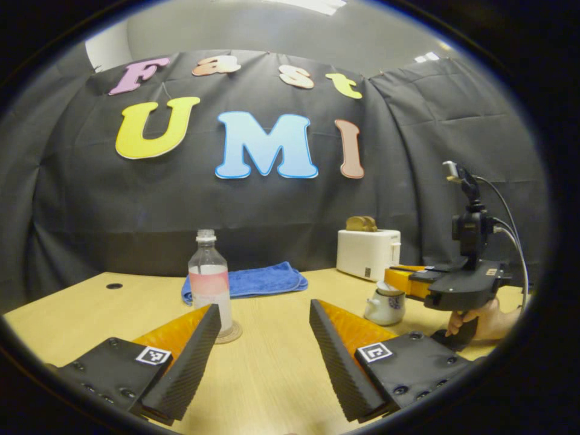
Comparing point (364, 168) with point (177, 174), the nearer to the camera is point (177, 174).
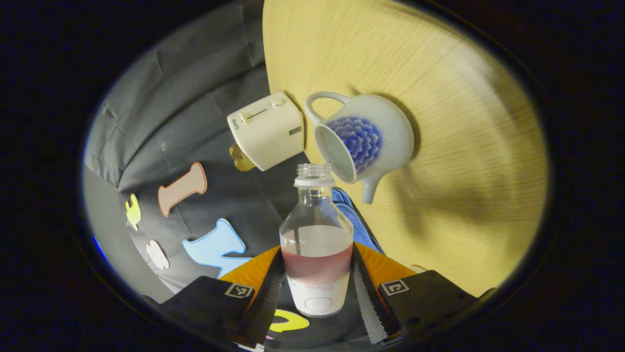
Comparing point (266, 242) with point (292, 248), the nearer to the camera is point (292, 248).
